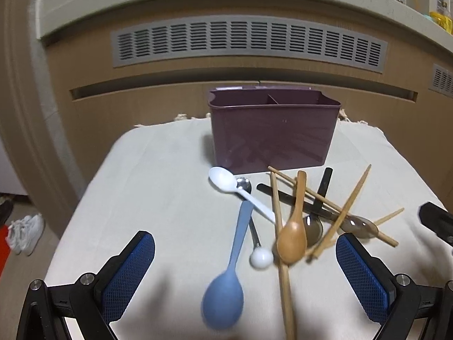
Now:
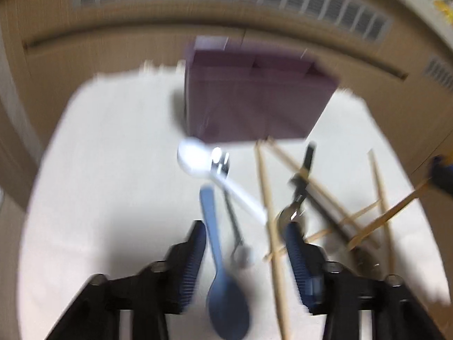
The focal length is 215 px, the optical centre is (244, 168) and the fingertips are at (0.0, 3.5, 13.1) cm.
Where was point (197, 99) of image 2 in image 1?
[220, 134]
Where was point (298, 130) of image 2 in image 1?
[315, 156]
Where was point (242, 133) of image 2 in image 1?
[262, 161]
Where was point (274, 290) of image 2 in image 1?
[281, 290]
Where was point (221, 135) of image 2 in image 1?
[245, 166]
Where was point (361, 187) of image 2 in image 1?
[377, 198]
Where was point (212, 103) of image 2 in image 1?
[235, 137]
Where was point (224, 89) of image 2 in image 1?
[243, 124]
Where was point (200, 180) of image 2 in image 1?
[227, 196]
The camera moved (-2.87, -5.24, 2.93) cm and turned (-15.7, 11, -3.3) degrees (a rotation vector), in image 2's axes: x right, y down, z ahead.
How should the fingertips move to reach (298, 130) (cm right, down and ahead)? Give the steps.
Same point in image 1: (315, 156)
Lens distortion: small
With the camera's turn undone = (315, 156) rotated by (15.7, -11, 3.3) degrees = (276, 99)
Parallax in y = 99 − 130 = -31 px
Pixels from centre = 99 − 168 = -69 px
Depth = (focal length × move down − pixels from centre × move ahead) ÷ parallax = (215 × (-5.24) − (-69) × 2.93) ÷ (-31) = (-1126.6 − (-202.17)) ÷ (-31) = -924.43 ÷ (-31) = 29.8 cm
Right of the camera ≈ 7.8 cm
Down from the camera ≈ -5.5 cm
From the fingertips = (right, down, depth) − fingertips = (7.8, -5.5, 29.8) − (0.0, 3.5, 13.1) = (7.8, -9.0, 16.7) cm
Would closing now pinch that exact spot? no
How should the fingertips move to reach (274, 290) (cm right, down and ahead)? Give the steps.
Same point in image 1: (281, 290)
Lens distortion: significant, but it mostly cancels in the depth
With the camera's turn undone = (281, 290) rotated by (15.7, -11, 3.3) degrees = (233, 221)
Parallax in y = 221 − 290 = -69 px
Pixels from centre = 221 − 168 = 53 px
Depth = (focal length × move down − pixels from centre × move ahead) ÷ parallax = (215 × (-5.24) − 53 × 2.93) ÷ (-69) = (-1126.6 − 155.29) ÷ (-69) = -1281.89 ÷ (-69) = 18.6 cm
Right of the camera ≈ 2.9 cm
Down from the camera ≈ 12.0 cm
From the fingertips = (right, down, depth) − fingertips = (2.9, 12.0, 18.6) − (0.0, 3.5, 13.1) = (2.9, 8.5, 5.5) cm
Would closing now pinch that exact spot? no
